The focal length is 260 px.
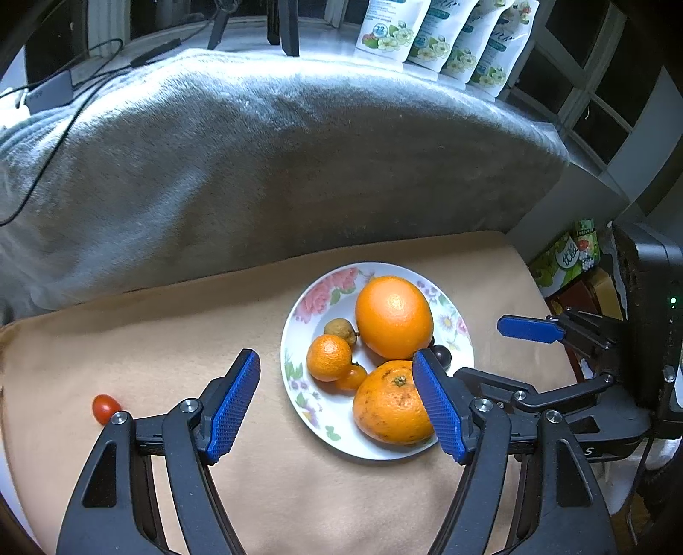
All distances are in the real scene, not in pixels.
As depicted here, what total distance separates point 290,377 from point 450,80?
401 millimetres

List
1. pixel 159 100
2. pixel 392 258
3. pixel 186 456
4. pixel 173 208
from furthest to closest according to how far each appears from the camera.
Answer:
pixel 392 258 > pixel 173 208 > pixel 159 100 > pixel 186 456

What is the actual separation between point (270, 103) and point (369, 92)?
64 mm

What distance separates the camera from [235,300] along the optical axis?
0.232 meters

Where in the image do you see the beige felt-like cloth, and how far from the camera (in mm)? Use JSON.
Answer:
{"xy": [171, 325], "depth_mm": 209}

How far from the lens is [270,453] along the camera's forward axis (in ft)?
0.571

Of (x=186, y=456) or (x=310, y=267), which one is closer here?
(x=186, y=456)

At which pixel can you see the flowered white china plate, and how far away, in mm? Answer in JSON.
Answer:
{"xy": [299, 376], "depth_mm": 191}

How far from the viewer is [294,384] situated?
7.28 inches

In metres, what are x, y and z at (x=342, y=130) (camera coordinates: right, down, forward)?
(0.004, -0.098, 0.151)

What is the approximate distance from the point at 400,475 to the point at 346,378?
10.7 cm

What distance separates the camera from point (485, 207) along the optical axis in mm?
281

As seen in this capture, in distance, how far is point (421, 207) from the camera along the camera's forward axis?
0.809ft

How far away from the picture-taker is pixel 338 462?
178mm

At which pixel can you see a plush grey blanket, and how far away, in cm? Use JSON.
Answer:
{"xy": [278, 171], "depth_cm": 15.9}

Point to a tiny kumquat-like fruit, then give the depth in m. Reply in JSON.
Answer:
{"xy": [352, 378], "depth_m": 0.198}

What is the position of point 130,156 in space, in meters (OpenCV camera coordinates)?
(-0.127, -0.077, 0.109)

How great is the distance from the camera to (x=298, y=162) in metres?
0.159

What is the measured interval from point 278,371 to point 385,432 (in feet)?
0.335

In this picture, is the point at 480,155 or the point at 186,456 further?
the point at 480,155

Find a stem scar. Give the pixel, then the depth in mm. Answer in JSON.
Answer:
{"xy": [401, 381], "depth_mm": 174}

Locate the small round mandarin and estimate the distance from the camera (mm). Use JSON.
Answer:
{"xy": [329, 357], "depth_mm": 186}

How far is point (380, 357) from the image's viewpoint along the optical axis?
22.3 cm
